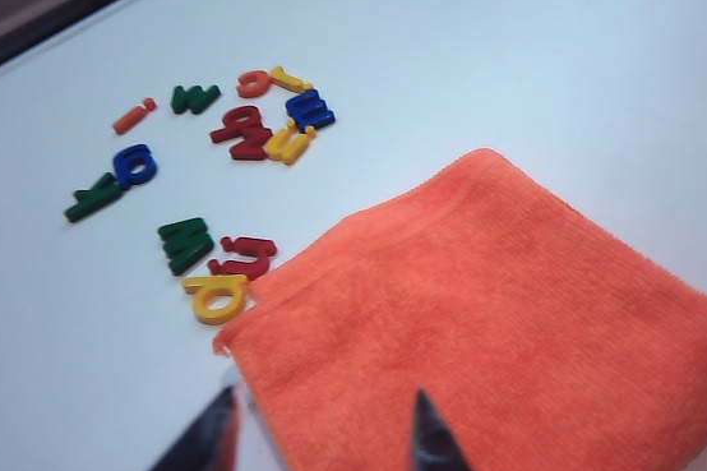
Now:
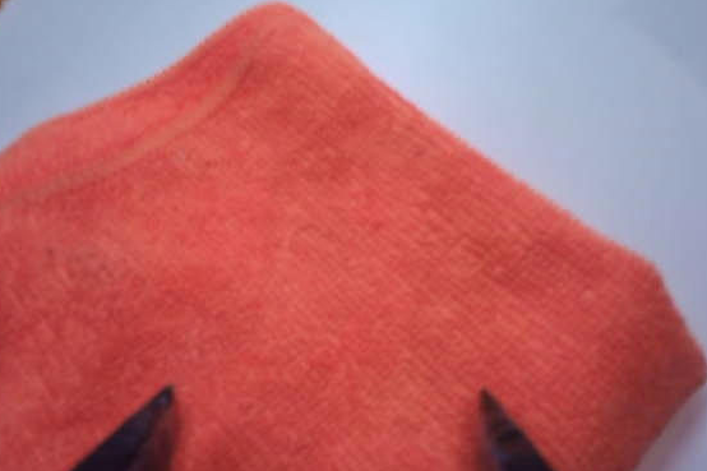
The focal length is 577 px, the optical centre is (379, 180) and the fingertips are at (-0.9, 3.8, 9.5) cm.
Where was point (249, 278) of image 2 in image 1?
[478, 306]
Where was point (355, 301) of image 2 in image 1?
[543, 323]
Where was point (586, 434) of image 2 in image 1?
[685, 396]
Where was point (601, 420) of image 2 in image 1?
[695, 389]
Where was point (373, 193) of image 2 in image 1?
[552, 262]
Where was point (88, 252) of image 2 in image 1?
[393, 282]
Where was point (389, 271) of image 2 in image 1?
[564, 306]
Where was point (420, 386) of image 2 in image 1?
[585, 367]
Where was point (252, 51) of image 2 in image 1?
[475, 177]
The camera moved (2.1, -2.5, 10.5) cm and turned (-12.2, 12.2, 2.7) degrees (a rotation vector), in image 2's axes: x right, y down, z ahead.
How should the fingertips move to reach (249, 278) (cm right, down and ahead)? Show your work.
In image 1: (478, 306)
Lens distortion: small
Corrected for the turn = (478, 306) rotated by (12.2, -12.2, -2.7) degrees = (356, 178)
Parallax in x = 356 − 249 = 107 px
Pixels from centre = 356 − 379 = -23 px
Depth = (focal length × move right − pixels from centre × move ahead) ÷ parallax = (577 × 2.1 − (-23) × 10.5) ÷ 107 = (1211.7 − (-241.5)) ÷ 107 = 1453.2 ÷ 107 = 13.6 cm
Right of the camera = (x − centre x) × depth ÷ focal length = (249 − 379) × 13.6 ÷ 577 = -3.1 cm
Down from the camera = (y − centre y) × depth ÷ focal length = (278 − 180) × 13.6 ÷ 577 = 2.3 cm
From the fingertips = (right, down, depth) − fingertips = (-3.1, 2.3, 13.6) − (-0.9, 3.8, 9.5) = (-2.2, -1.5, 4.1) cm
Between the fingers? no
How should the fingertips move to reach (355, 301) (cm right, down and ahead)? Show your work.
In image 1: (543, 323)
Lens distortion: small
Corrected for the turn = (543, 323) rotated by (12.2, -12.2, -2.7) degrees = (416, 190)
Parallax in y = 190 − 301 = -111 px
Pixels from centre = 190 − 180 = 10 px
Depth = (focal length × move down − pixels from centre × move ahead) ÷ parallax = (577 × (-2.5) − 10 × 10.5) ÷ (-111) = (-1442.5 − 105) ÷ (-111) = -1547.5 ÷ (-111) = 13.9 cm
Right of the camera = (x − centre x) × depth ÷ focal length = (355 − 379) × 13.9 ÷ 577 = -0.6 cm
Down from the camera = (y − centre y) × depth ÷ focal length = (301 − 180) × 13.9 ÷ 577 = 2.9 cm
From the fingertips = (right, down, depth) − fingertips = (-0.6, 2.9, 13.9) − (-0.9, 3.8, 9.5) = (0.3, -0.9, 4.4) cm
Between the fingers? no
